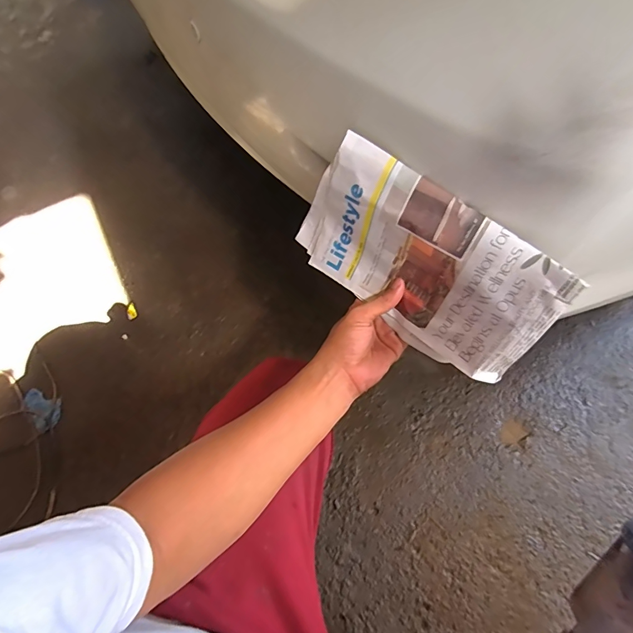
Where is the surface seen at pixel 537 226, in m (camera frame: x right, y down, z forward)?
(0.206, -0.084, 0.392)

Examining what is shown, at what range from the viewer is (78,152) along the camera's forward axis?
1236 millimetres

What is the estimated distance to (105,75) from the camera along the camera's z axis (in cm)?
142.1

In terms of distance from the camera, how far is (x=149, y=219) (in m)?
1.146

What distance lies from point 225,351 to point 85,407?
324 mm

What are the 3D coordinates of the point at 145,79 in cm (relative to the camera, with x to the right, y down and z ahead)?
(-57.8, -80.2, 141.8)

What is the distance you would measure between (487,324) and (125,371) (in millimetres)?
818

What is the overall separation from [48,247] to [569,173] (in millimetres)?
1200

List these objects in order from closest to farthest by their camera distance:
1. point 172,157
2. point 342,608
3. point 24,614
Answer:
1. point 24,614
2. point 342,608
3. point 172,157

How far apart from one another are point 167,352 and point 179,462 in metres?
0.623

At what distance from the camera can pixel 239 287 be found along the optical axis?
105.4 cm

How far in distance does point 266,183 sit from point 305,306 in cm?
40.6

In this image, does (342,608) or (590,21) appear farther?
(342,608)

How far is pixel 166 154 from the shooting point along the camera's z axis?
4.166 ft

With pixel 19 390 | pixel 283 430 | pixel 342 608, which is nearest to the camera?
pixel 283 430

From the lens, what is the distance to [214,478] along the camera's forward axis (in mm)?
380

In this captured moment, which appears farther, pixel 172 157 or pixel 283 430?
pixel 172 157

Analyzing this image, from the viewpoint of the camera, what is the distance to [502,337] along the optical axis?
0.423m

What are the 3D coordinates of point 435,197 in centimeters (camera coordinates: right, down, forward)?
(11.7, -11.7, 41.2)

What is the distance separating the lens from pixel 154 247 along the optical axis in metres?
1.105

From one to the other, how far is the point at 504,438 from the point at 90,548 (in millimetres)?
810

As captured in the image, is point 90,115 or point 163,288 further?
point 90,115

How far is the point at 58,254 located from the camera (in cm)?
109.5
